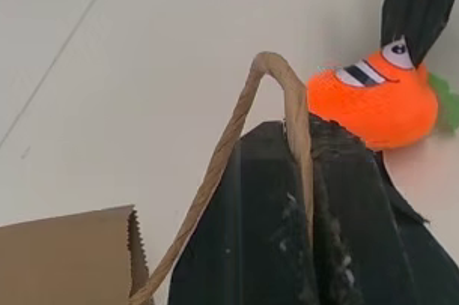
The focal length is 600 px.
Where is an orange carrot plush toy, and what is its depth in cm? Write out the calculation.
Pixel: (384, 98)
Edge pixels: (362, 60), (398, 146)
Apparent size = √((398 − 362)² + (146 − 60)²) = 93 px
Real size ≈ 5.0 cm
Distance from the camera = focal length × real size ÷ apparent size = 600 × 5.0 ÷ 93 = 32.3 cm
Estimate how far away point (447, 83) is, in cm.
36.8
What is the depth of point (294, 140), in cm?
7.6
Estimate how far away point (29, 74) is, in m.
0.450
